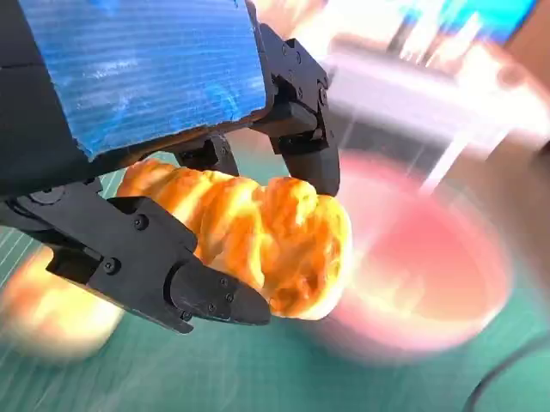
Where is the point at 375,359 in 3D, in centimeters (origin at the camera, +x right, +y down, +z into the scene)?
(9.3, 13.9, 30.8)

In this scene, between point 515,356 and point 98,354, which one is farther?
point 515,356

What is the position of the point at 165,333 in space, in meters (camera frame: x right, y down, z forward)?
(-0.089, 0.103, 0.276)

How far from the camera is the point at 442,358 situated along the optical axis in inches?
12.92

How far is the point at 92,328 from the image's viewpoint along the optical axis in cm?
23.7

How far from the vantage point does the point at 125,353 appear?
254 millimetres

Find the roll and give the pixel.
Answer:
(265, 241)

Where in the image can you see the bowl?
[420, 274]

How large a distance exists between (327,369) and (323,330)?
0.036 m

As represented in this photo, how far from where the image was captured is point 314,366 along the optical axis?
0.288 m

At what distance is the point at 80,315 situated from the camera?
23.3 centimetres

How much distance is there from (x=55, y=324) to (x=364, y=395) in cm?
24.3

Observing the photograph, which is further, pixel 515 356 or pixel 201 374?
pixel 515 356

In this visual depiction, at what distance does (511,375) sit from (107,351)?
376 mm

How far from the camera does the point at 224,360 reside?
0.888ft

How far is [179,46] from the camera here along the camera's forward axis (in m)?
0.065

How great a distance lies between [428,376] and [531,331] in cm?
17.7

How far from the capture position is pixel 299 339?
0.304 meters
